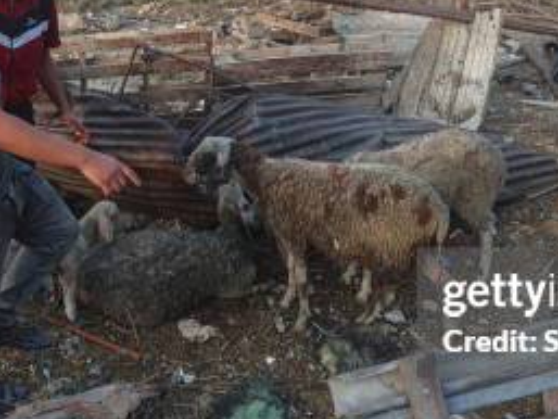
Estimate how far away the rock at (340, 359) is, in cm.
338.1
